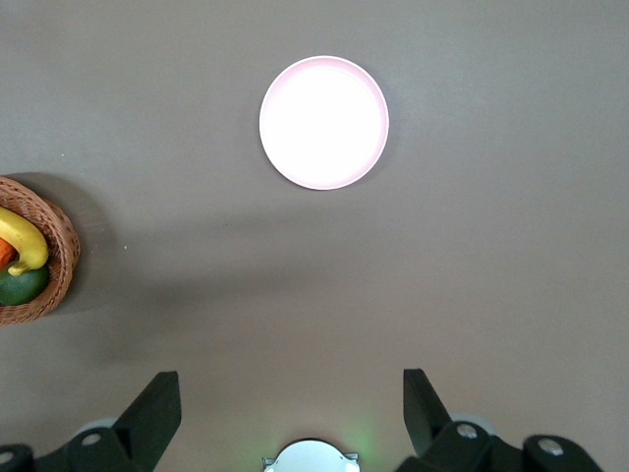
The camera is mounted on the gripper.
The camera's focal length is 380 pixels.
### Camera-to-pixel 433,160 range? Give it in inches. Reply in plain English.
About 23.8in.

### Camera-to-pixel 43,311 range? Give it in inches. Reply in plain English.
About 24.2in.

### Camera-to-pixel 527,420 range? Give it in inches. Reply in plain English.
About 28.0in.

### Camera-to-pixel 76,157 range? Give it in inches. Reply in plain English.
About 24.3in.

### Camera-to-pixel 402,297 range? Give it in inches. Reply in plain English.
About 26.0in.

